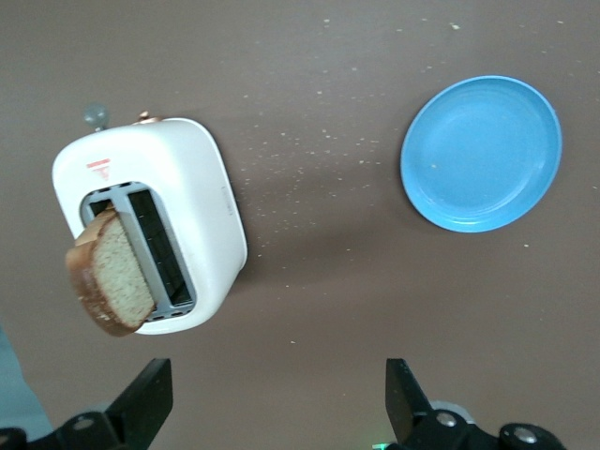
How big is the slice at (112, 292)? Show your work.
Actual size ≈ 10.3 cm
Edge pixels: (86, 228), (129, 332)
Size in pixels = √((129 - 86)² + (332 - 228)²) = 113 px
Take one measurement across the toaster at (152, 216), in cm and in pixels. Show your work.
Actual size ≈ 21.6 cm
Edge pixels: (121, 126), (191, 327)
Size in pixels = √((191 - 121)² + (327 - 126)²) = 213 px
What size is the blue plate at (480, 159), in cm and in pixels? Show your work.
Actual size ≈ 19.4 cm
Edge pixels: (429, 102), (532, 205)
Size in pixels = √((532 - 429)² + (205 - 102)²) = 146 px
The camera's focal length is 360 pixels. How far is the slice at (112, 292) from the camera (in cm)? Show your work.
Depth = focal length · actual size / size in pixels = 360 · 10.3 / 113 = 32.8 cm
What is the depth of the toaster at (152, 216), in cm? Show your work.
Depth = focal length · actual size / size in pixels = 360 · 21.6 / 213 = 36.5 cm
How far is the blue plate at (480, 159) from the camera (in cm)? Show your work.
Depth = focal length · actual size / size in pixels = 360 · 19.4 / 146 = 47.8 cm
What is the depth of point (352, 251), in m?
0.532
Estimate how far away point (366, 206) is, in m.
0.510
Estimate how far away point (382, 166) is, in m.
0.491
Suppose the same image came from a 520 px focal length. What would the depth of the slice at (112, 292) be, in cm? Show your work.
Depth = focal length · actual size / size in pixels = 520 · 10.3 / 113 = 47.4 cm
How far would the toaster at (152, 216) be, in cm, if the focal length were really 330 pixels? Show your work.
Depth = focal length · actual size / size in pixels = 330 · 21.6 / 213 = 33.5 cm
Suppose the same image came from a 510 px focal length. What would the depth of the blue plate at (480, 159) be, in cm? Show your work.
Depth = focal length · actual size / size in pixels = 510 · 19.4 / 146 = 67.8 cm
